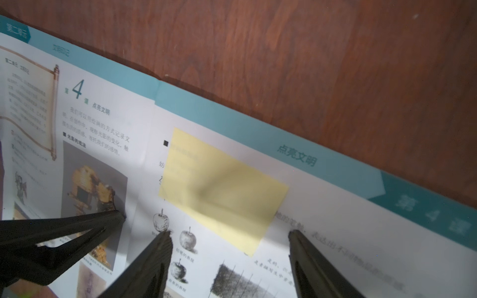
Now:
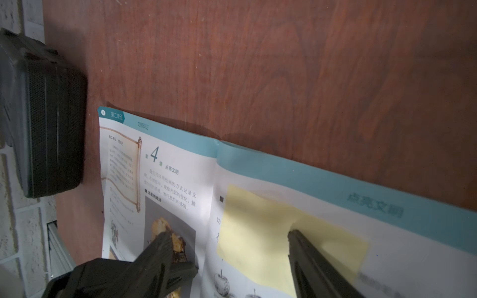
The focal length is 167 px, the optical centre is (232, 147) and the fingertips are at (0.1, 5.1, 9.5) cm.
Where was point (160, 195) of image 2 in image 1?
[85, 139]
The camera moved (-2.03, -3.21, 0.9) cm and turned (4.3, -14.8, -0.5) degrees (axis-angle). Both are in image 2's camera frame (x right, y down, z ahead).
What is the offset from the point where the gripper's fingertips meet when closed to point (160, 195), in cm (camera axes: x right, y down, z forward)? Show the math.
Same point in image 1: (85, 139)
Lens distortion: small, but non-square pixels can throw off triangulation
Depth by eye ≈ 16.4 cm
Right of the camera ≈ -7.0 cm
Down from the camera ≈ 4.4 cm
Offset = (right, down, depth) - fingertips = (-7.0, 4.4, 16.4) - (0.1, 5.1, 9.5) = (-7.1, -0.7, 6.9) cm
Between the fingers? no
